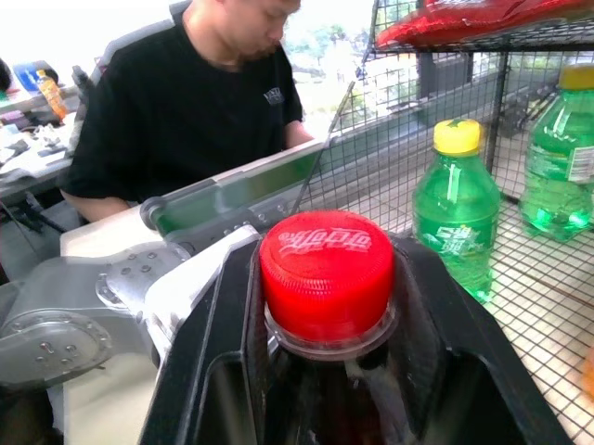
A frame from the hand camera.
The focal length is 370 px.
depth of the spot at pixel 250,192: 41 centimeters
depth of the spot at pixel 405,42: 23 centimeters
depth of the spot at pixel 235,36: 67 centimeters
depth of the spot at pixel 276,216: 39 centimeters
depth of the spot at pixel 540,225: 35 centimeters
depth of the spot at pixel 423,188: 27 centimeters
